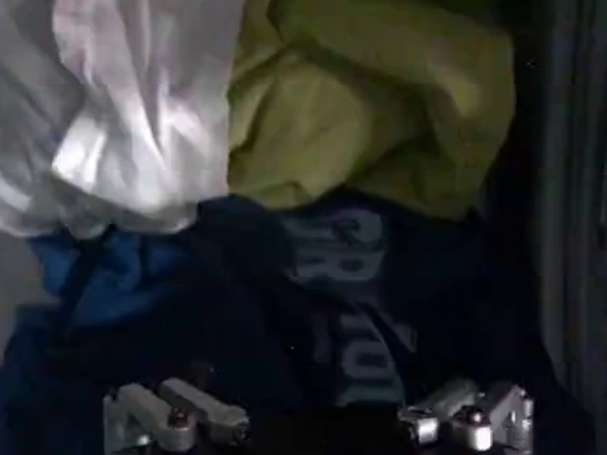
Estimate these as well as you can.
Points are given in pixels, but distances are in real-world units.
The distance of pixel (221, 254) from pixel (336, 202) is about 12 cm.
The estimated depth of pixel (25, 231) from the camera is 44 cm.
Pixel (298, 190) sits 32 cm from the camera.
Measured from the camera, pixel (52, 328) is 46 cm away.
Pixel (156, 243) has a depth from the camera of 40 cm.
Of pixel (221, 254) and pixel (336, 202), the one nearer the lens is pixel (336, 202).
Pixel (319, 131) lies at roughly 29 cm from the camera.
